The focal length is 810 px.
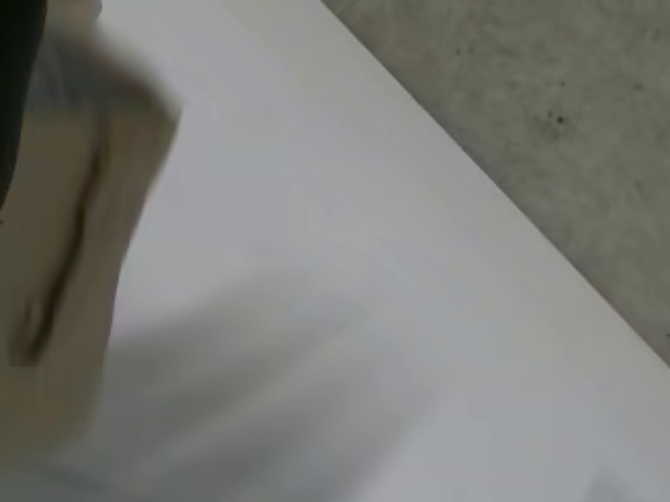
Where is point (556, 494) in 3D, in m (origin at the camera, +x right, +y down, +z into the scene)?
(0.108, 0.118, 0.392)

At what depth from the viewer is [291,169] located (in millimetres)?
451

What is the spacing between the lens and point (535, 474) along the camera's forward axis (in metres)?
0.395

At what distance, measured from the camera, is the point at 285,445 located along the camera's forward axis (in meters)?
0.301

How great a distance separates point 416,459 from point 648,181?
0.378 meters

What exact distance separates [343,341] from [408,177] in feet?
0.694

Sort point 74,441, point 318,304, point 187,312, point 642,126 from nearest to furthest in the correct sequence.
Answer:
1. point 74,441
2. point 187,312
3. point 318,304
4. point 642,126

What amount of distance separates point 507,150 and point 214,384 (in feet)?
1.427

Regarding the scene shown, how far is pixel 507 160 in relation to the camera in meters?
0.671

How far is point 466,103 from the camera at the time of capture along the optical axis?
677 mm

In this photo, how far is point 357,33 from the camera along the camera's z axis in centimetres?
71.0

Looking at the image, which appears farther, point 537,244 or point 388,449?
point 537,244

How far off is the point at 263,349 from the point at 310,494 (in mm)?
63

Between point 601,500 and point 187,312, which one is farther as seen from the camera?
point 601,500

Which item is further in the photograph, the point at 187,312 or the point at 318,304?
the point at 318,304

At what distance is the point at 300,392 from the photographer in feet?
1.068

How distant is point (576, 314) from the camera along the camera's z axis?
58.8 cm

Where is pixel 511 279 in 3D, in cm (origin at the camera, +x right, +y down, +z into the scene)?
(12.1, 1.9, 54.9)

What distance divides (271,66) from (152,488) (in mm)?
339

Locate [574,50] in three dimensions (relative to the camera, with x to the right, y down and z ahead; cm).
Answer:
(19.2, -16.1, 62.5)

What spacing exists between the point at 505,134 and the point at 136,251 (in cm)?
42.0

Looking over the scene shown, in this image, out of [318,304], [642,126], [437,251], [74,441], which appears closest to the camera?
[74,441]

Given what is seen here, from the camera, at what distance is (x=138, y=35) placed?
17.38 inches
